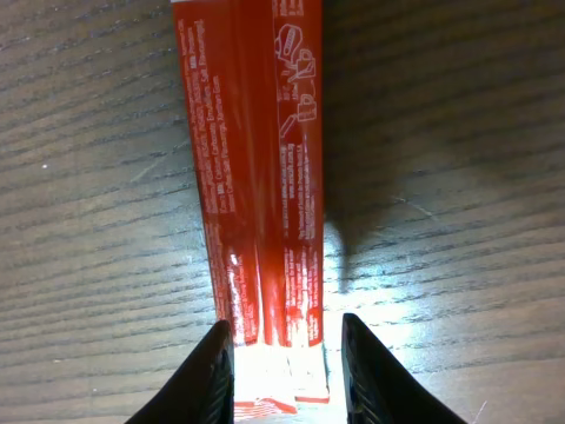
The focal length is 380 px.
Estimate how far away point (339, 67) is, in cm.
8.3
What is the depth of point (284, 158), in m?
0.085
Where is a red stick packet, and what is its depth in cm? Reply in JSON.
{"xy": [248, 40], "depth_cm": 7.6}
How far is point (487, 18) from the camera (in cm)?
7.7
